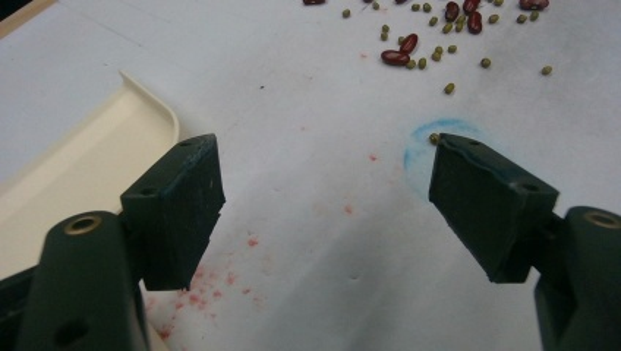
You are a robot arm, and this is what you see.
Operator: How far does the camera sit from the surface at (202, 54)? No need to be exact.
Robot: About 22 cm
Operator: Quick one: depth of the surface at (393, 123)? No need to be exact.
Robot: About 16 cm
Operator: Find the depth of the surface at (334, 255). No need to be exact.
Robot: About 13 cm
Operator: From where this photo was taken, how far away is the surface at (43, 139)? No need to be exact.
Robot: About 21 cm
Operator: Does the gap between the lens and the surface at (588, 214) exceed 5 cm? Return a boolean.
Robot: True
